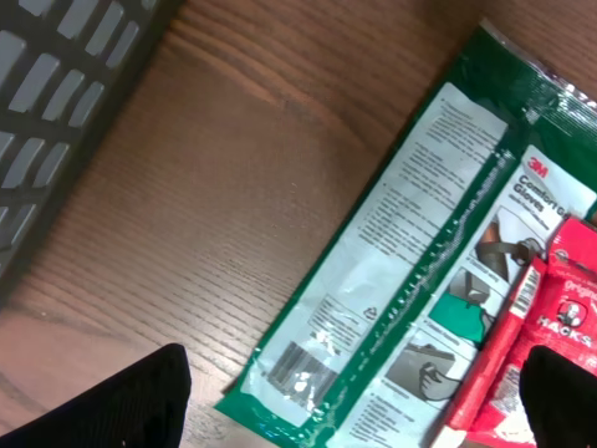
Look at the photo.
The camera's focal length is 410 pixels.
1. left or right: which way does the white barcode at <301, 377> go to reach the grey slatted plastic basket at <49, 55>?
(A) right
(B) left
B
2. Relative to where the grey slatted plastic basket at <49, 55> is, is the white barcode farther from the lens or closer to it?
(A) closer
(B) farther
B
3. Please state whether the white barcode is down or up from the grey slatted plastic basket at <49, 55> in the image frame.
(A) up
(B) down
B
